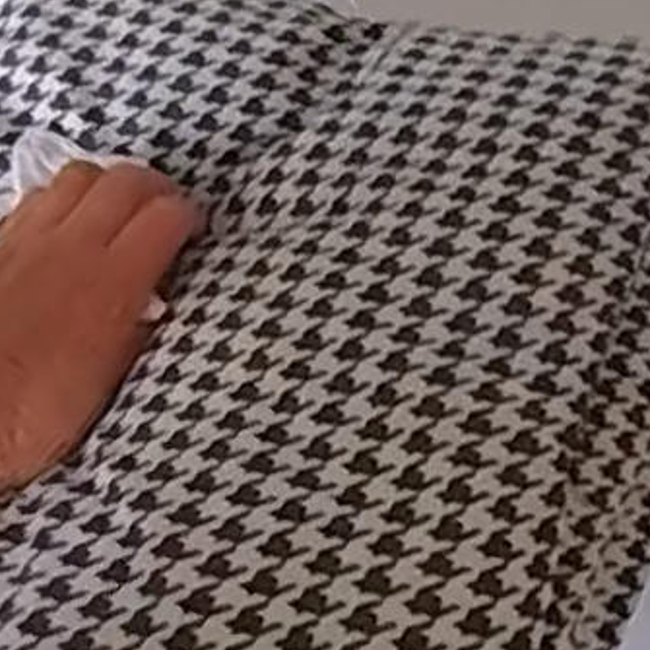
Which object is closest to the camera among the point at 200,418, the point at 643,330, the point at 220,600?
the point at 220,600

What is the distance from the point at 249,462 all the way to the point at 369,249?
0.09m

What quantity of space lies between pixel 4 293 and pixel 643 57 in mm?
266

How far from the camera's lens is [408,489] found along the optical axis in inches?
15.14

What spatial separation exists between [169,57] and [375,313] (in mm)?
162

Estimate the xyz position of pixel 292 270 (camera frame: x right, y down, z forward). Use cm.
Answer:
(-1.2, -2.0, 43.3)

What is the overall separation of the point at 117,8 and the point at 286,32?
0.08 meters

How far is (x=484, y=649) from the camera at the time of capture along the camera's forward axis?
364 mm

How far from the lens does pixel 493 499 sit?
37.8cm

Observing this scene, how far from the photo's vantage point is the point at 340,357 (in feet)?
1.34

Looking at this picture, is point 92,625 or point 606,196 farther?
point 606,196

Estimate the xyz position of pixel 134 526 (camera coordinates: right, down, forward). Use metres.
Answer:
(-0.062, 0.065, 0.394)

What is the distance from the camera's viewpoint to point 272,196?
465 mm

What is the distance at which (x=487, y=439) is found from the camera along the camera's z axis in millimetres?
387

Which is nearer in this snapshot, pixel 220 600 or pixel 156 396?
pixel 220 600

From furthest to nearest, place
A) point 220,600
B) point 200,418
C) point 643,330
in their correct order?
point 643,330, point 200,418, point 220,600

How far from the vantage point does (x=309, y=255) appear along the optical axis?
1.429 feet

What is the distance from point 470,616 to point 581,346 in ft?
0.33

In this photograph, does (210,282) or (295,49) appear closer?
(210,282)

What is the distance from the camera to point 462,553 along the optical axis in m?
0.37

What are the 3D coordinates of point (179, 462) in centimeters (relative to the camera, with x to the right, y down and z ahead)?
(-4.9, 4.6, 40.3)

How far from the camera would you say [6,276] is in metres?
0.45

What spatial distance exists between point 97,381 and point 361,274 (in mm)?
105
